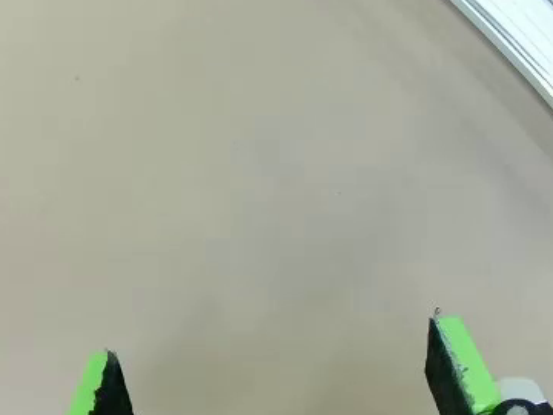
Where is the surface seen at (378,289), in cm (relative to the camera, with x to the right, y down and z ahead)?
(4.5, 3.7, 24.3)

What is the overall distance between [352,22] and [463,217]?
104 mm

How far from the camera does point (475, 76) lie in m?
0.243

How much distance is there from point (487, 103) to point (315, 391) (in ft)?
0.499

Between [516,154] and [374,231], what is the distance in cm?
7.5

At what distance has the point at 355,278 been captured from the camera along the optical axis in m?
0.245

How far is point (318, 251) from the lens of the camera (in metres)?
0.247

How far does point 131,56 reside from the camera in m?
0.265

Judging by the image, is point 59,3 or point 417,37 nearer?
point 417,37

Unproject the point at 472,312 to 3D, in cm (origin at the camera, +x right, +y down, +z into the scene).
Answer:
(8.8, 4.8, 23.7)

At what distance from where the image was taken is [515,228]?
0.778 ft

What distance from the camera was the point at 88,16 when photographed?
0.883ft

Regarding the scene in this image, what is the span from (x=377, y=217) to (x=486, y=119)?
0.068 m

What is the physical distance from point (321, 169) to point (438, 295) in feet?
0.253

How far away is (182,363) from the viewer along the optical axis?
251 millimetres

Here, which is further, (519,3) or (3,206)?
(3,206)

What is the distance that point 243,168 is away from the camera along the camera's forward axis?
254 millimetres

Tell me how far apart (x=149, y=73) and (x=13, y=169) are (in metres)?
0.089

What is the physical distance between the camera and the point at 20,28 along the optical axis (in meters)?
0.274

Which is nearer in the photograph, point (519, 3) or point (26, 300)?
point (519, 3)

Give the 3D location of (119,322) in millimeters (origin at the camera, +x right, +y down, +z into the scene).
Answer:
(-75, 56, 256)
